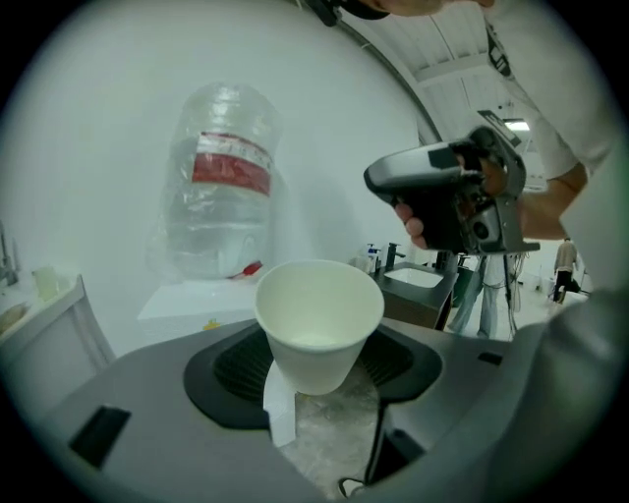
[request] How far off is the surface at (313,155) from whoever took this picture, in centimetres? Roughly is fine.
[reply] 58
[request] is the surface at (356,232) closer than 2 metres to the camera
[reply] yep
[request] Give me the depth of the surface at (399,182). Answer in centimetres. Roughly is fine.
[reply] 10
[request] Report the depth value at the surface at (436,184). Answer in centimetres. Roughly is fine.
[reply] 9
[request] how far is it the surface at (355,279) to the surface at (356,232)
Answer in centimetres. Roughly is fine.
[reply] 73
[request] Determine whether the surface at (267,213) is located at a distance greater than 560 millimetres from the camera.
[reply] nope
